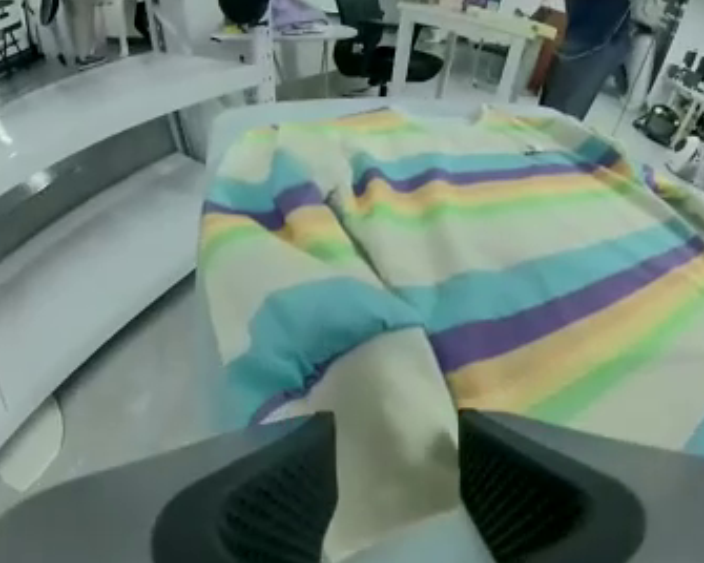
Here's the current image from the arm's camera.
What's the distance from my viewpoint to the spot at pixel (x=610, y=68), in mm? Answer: About 1013 millimetres
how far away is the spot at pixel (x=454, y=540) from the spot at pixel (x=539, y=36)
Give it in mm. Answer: About 1492 millimetres
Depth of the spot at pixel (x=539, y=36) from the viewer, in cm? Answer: About 90.0 centimetres
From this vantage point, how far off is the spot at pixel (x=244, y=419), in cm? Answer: About 14.6 centimetres
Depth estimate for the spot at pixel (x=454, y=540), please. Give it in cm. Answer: About 10.9 centimetres
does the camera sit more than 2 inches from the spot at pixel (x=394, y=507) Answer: Yes
